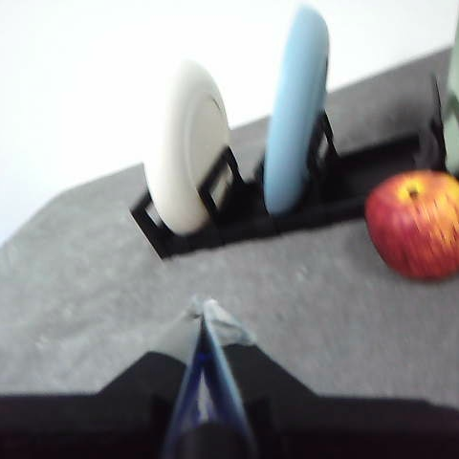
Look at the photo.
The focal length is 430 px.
> Can you tell how far the blue plate seen at (x=301, y=95) is from the camera? (Unit: centimetres)
Approximately 35.0 centimeters
> How far away does the apple sit from the point where this was shot? (Unit: centimetres)
Approximately 28.6 centimeters
> Where do I need to move, side to side and up and down, to be pointing at the blue plate seen at (x=301, y=95)? (Unit: centimetres)
8.0 centimeters right, then 4.6 centimeters up
